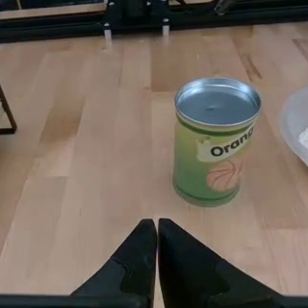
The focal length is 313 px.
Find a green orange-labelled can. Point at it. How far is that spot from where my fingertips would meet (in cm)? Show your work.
Where the fingertips would meet: at (154, 231), depth ~ 11.0 cm
Green orange-labelled can: at (217, 143), depth ~ 24.5 cm
Forward = object depth - fingertip depth = 24.5 - 11.0 = 13.5 cm
Right of the fingertips ~ 6.3 cm
Down from the fingertips ~ -4.5 cm
Total distance = sqrt(forward**2 + right**2 + down**2) = sqrt(13.5**2 + 6.3**2 + (-4.5)**2) = 15.6 cm
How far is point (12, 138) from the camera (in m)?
0.401
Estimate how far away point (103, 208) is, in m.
0.310
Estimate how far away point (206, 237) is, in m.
0.277
